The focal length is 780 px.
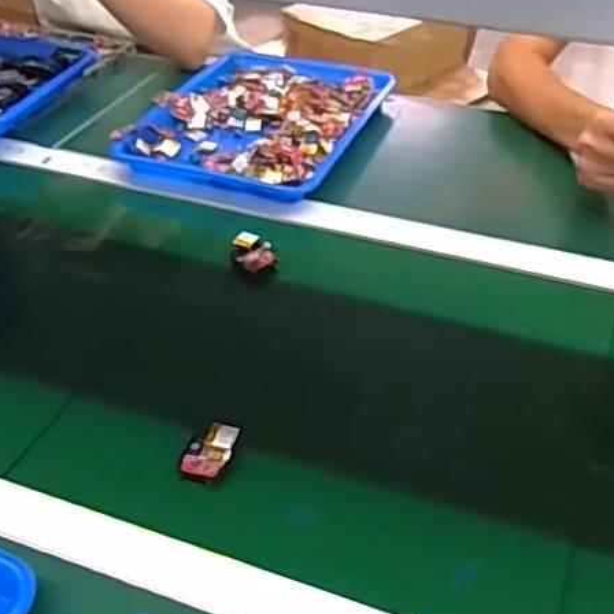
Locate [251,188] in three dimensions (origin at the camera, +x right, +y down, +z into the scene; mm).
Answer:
(-58, -120, 844)

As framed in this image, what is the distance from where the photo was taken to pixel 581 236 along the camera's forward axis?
84.7 cm

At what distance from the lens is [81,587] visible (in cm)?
47.4

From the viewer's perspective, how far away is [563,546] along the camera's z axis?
0.506 m

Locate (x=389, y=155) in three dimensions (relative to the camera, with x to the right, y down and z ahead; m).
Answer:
(0.103, -0.181, 0.993)

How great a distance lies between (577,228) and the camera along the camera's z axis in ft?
2.780

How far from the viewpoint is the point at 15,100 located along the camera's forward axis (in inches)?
38.46

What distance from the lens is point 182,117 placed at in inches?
37.13

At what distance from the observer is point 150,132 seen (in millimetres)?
913

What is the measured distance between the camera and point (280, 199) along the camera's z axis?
32.75 inches

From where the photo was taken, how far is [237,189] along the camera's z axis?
848 millimetres
